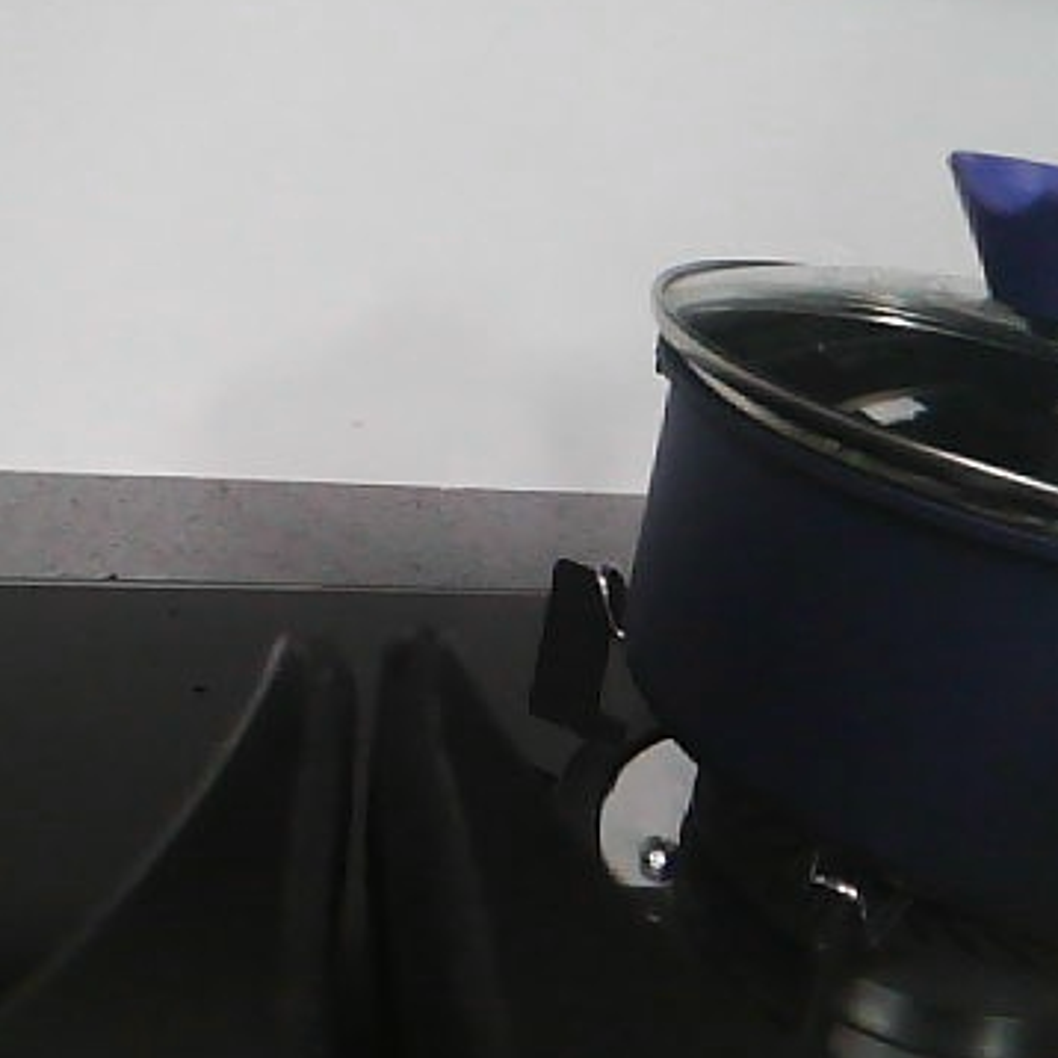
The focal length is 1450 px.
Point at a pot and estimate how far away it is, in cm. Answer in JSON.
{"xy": [970, 598], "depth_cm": 26.6}
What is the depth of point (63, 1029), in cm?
6.3
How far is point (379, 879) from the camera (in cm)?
10.1
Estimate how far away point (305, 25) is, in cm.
53.2
